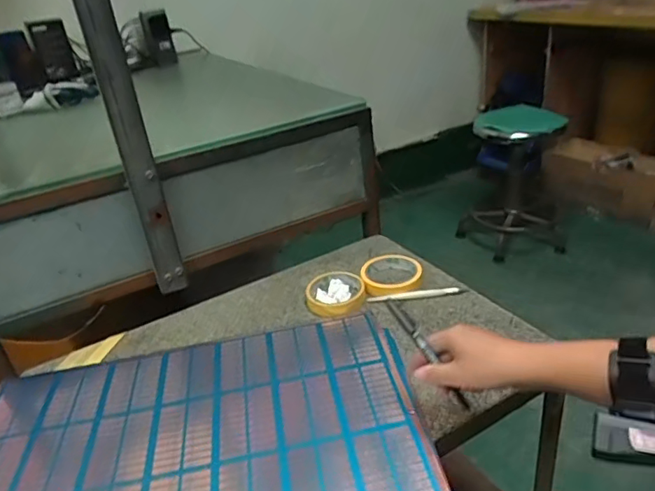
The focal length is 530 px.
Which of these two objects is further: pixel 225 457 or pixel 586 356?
pixel 225 457

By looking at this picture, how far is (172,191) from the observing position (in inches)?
30.53

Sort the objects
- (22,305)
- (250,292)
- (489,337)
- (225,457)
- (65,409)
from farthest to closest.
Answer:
(250,292) → (22,305) → (65,409) → (225,457) → (489,337)

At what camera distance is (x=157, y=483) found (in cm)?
54.0

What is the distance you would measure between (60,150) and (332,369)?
2.539ft

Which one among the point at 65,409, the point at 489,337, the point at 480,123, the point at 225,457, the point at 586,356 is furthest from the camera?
the point at 480,123

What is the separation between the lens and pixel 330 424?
577mm

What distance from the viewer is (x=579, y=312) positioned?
1.543 m

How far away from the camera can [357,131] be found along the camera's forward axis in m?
0.855

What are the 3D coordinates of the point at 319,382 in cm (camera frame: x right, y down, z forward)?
(-1.0, 16.6, 63.7)

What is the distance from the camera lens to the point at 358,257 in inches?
35.43

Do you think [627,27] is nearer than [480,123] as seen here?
No

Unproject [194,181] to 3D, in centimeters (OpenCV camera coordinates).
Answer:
(-19.7, -9.5, 78.0)

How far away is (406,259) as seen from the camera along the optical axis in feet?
2.766

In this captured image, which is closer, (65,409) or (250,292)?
(65,409)

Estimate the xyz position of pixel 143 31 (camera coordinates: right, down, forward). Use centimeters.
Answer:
(-45.4, -53.0, 130.3)

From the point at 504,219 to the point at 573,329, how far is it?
0.514m

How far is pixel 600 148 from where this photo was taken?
7.545 ft

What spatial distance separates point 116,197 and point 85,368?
0.762ft

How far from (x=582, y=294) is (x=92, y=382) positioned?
56.68 inches

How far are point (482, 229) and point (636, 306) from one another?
1.860 ft

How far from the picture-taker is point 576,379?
1.472ft

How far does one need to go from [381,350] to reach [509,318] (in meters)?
0.183
